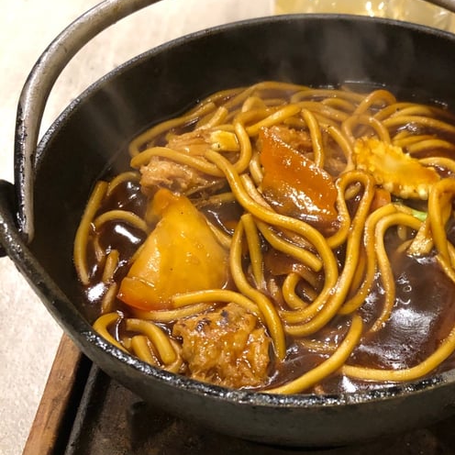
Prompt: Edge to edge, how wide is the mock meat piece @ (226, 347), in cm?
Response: My estimate is 3.2 cm.

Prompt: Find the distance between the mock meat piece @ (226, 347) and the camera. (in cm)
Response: Roughly 31.9 cm.

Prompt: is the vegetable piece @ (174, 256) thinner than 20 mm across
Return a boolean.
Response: False

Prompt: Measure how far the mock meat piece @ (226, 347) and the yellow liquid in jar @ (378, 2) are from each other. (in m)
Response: Close to 0.235 m.

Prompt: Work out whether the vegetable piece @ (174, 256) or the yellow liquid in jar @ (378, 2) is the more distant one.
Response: Looks like the yellow liquid in jar.

